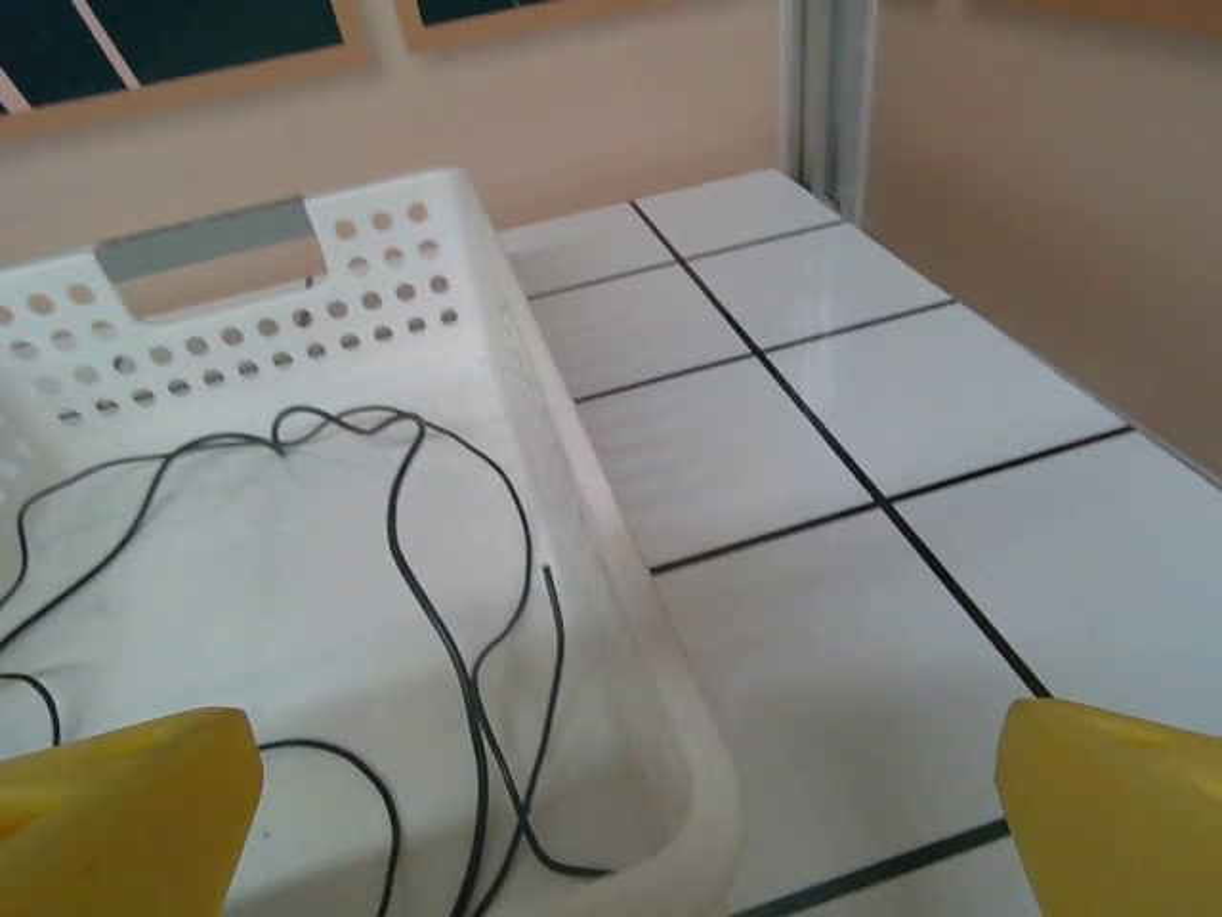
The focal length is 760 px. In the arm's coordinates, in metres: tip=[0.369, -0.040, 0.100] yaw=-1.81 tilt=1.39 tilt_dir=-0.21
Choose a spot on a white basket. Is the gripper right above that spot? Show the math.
White basket: pixel (260, 600)
Spot straight below the gripper: below the image
Offset right in the image ≈ -0.127 m
Offset up in the image ≈ 0.113 m
Image right, in the arm's axes = (cos(yaw), sin(yaw)) = (cos(-1.81), sin(-1.81)) = (-0.237, -0.972)
Image up, in the arm's axes = (-sin(yaw), cos(yaw)) = (0.972, -0.237)
Move = offset right · image right + offset up · image up = -0.127 · (-0.237, -0.972) + 0.113 · (0.972, -0.237) = (0.140, 0.097) m
Target = tip + move = (0.369, -0.040) + (0.140, 0.097) = (0.509, 0.057) m
Distance to move = √(0.140² + 0.097²) = 0.170 m
Lined up (within 0.02 m)? 0.170 ≥ 0.02, so no
